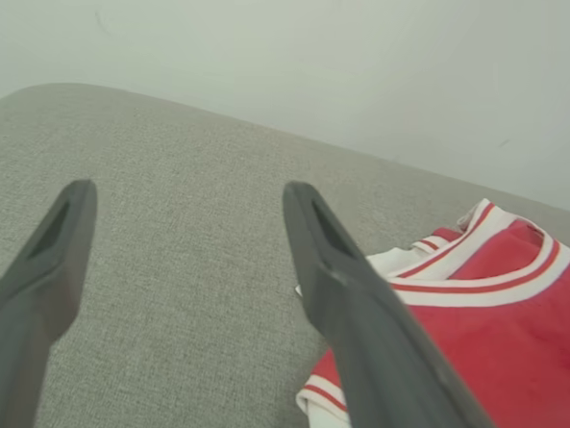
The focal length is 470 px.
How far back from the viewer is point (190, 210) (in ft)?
1.062

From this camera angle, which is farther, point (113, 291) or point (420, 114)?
point (420, 114)

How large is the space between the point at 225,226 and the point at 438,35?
447mm

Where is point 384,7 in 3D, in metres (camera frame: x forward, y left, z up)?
(0.606, -0.123, 0.261)

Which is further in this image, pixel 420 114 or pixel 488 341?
pixel 420 114

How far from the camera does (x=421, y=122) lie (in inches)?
26.84

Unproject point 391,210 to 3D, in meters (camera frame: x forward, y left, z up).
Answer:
(0.400, -0.083, 0.004)

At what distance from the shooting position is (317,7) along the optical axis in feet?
1.985

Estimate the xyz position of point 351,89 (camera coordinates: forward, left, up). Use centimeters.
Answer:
(65.9, -8.9, 17.1)

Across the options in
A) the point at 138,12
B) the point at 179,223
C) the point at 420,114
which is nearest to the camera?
the point at 179,223

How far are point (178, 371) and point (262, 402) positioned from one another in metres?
0.042

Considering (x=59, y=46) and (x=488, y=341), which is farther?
(x=59, y=46)

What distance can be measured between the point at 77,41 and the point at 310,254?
672 mm

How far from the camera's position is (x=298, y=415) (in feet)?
0.751

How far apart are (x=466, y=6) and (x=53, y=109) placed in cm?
50.4

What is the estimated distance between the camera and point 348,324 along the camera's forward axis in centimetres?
8.1

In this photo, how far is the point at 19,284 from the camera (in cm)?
6.9

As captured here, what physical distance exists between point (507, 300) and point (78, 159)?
0.293 m

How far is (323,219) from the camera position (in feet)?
0.324

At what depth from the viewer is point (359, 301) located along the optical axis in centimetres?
8.1

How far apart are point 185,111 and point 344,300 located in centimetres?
43.5

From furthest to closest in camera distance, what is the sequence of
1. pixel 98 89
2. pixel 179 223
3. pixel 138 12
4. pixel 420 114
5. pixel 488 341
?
pixel 420 114 → pixel 138 12 → pixel 98 89 → pixel 179 223 → pixel 488 341

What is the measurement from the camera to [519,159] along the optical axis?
704 mm
